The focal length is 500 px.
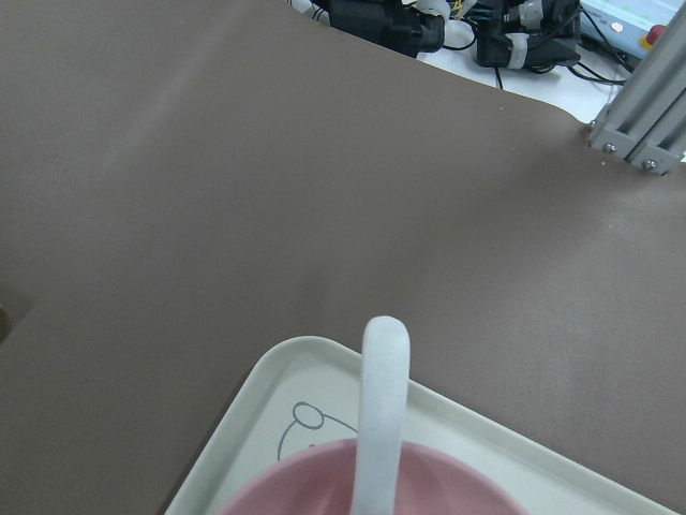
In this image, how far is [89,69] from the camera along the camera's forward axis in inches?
15.82

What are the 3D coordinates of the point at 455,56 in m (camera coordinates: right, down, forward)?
(0.141, -0.257, 0.629)

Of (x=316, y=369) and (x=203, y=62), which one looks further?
(x=203, y=62)

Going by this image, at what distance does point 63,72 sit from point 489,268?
0.364m

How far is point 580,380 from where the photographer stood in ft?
1.007

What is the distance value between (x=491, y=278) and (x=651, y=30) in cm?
52.0

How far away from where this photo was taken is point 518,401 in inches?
11.67

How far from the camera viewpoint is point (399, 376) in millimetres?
150

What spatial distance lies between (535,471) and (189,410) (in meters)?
0.194

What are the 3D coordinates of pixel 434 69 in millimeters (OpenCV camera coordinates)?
(81, -171, 446)

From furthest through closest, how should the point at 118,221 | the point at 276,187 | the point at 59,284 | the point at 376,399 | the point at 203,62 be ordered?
1. the point at 203,62
2. the point at 276,187
3. the point at 118,221
4. the point at 59,284
5. the point at 376,399

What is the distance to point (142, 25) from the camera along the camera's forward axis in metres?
0.436

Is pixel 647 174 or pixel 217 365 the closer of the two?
pixel 217 365

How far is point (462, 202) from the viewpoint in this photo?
0.370 m

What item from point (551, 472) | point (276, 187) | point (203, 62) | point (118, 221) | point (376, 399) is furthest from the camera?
point (203, 62)

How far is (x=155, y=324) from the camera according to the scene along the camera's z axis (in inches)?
11.74

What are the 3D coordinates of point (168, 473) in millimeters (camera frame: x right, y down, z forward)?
(-90, 110, 258)

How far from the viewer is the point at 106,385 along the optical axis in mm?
278

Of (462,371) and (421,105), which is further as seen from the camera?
(421,105)

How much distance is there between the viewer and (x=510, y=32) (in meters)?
0.619

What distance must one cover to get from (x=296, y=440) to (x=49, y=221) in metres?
0.215

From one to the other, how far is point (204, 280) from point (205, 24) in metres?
0.262

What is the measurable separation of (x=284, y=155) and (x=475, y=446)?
239 mm
